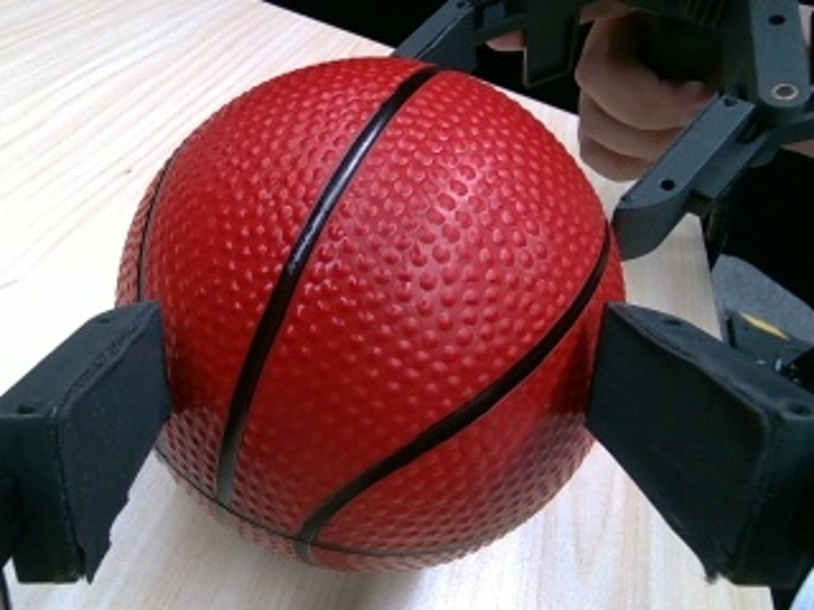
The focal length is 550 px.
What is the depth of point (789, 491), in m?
0.060
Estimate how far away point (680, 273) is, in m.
0.306
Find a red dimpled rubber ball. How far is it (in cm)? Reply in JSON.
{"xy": [372, 257], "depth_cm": 8.1}
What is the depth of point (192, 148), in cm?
10.0
